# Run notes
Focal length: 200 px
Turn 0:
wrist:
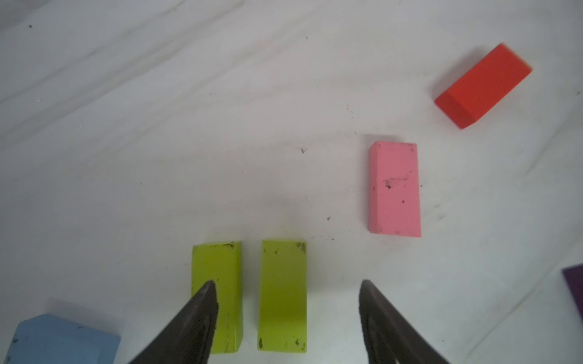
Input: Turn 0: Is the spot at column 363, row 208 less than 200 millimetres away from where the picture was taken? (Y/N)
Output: Y.
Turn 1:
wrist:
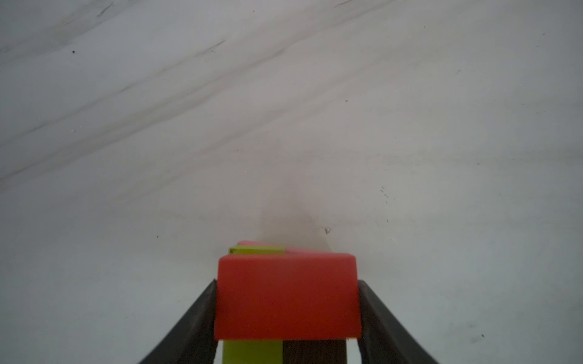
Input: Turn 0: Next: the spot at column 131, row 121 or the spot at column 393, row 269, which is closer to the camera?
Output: The spot at column 393, row 269, it seems.
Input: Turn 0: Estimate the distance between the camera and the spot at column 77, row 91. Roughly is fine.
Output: 181 millimetres.
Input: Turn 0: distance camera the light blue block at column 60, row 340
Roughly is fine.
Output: Roughly 129 millimetres.
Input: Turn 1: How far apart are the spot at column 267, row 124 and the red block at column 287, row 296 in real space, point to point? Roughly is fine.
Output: Looks like 122 millimetres.
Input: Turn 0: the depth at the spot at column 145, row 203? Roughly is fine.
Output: Roughly 159 millimetres from the viewpoint.
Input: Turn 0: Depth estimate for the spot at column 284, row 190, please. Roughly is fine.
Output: It's about 156 millimetres away.
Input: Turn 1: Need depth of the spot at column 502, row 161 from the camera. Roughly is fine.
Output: The depth is 147 millimetres.
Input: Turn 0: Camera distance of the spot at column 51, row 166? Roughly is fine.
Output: 168 millimetres.
